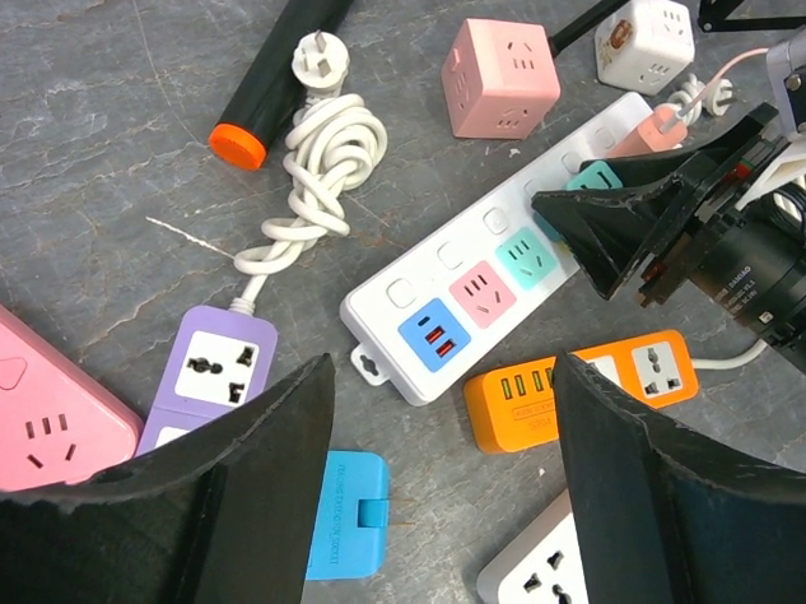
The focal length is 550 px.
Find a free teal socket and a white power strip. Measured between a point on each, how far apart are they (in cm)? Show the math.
Free teal socket: pixel (527, 260), depth ≈ 36.2 cm
White power strip: pixel (437, 307), depth ≈ 33.0 cm
Offset across the image ≈ 6.6 cm
Depth offset = 36.2 − 33.0 = 3.2 cm
Straight-line distance = √(offset across the image² + depth offset²) = √(6.6² + 3.2²) = 7.3 cm
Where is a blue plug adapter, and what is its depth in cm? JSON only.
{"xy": [354, 505], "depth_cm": 29.7}
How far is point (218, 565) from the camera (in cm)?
7.4
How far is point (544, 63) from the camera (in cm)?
37.6
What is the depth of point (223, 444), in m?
0.09
